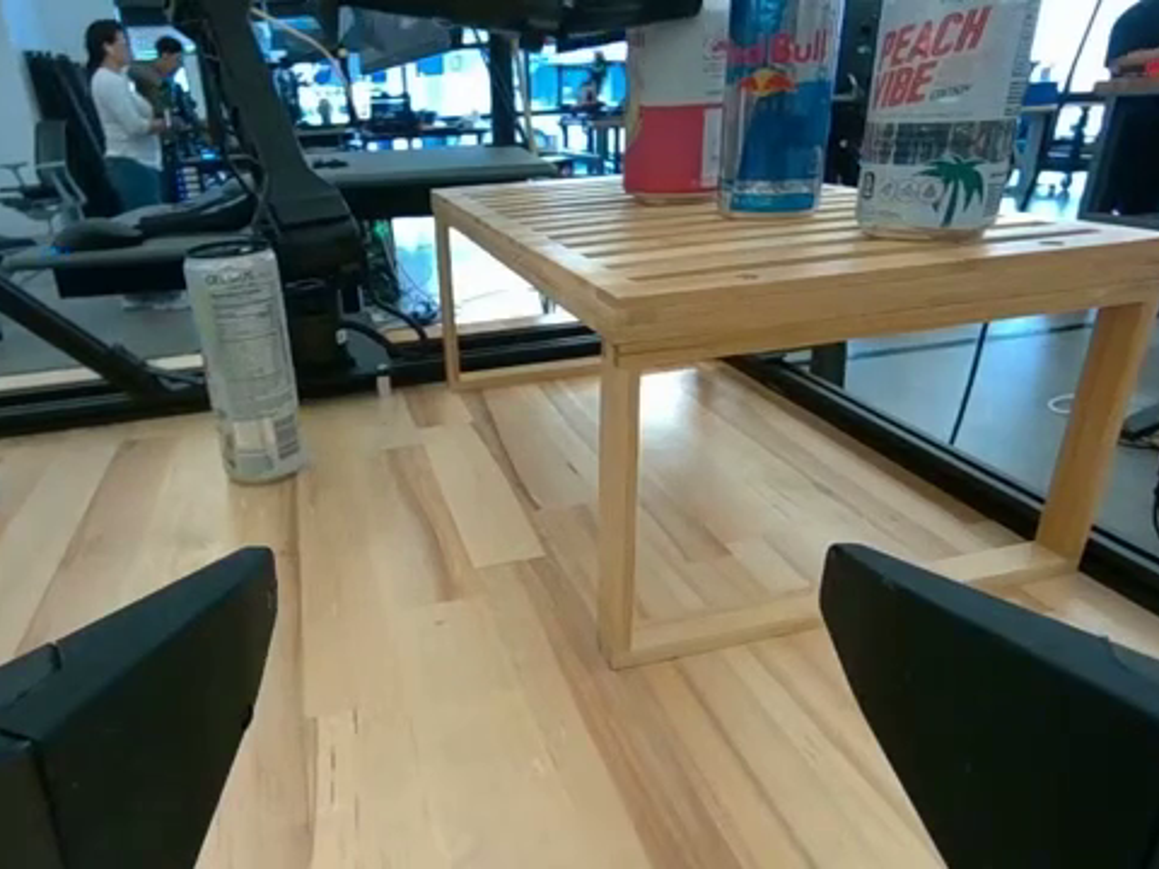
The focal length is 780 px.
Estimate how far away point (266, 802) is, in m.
0.29
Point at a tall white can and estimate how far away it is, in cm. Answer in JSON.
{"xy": [230, 269], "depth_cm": 47.6}
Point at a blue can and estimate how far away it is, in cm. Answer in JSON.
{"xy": [783, 35], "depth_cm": 37.1}
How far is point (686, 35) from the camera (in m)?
0.44
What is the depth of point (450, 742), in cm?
31.3
